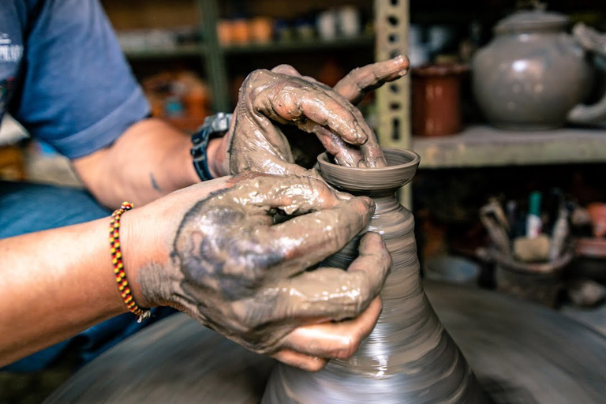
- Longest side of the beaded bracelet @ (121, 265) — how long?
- The span of the beaded bracelet @ (121, 265) along its longest direction is 2.8 inches.
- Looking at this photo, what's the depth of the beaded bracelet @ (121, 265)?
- The camera is separated from the beaded bracelet @ (121, 265) by 19.2 inches.
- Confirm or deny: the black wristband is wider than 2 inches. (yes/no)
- no
